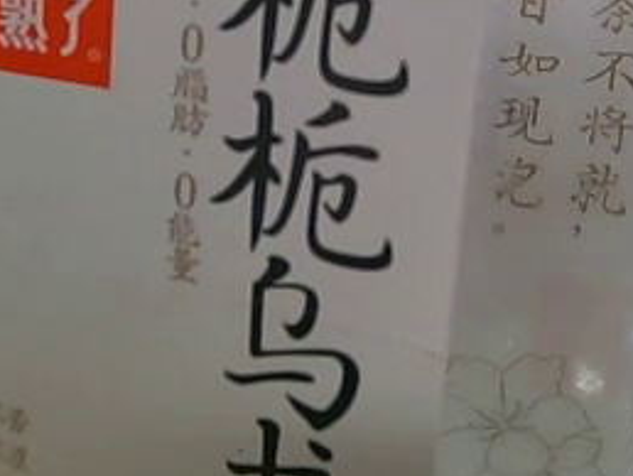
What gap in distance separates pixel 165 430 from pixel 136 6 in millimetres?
25

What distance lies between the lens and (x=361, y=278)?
0.054 metres

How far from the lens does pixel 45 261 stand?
59 mm

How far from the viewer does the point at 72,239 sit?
2.27 inches

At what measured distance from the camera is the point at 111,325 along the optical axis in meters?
0.058

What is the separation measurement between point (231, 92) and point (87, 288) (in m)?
0.015

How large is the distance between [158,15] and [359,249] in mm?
17

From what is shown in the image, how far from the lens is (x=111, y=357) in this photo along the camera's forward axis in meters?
0.058

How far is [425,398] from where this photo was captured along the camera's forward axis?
0.055 meters

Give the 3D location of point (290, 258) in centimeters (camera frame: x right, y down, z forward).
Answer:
(-0.1, 0.1, 5.4)

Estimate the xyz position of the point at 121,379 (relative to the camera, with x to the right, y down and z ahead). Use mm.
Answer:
(-11, 8, 59)

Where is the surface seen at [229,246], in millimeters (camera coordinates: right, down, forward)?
(-5, 0, 55)

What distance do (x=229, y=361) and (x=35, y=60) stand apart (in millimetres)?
20

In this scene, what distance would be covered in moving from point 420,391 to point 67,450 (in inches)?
0.87

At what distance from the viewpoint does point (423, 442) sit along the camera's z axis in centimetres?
5.5

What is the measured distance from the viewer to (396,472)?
0.183ft

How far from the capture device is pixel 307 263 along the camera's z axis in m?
0.054
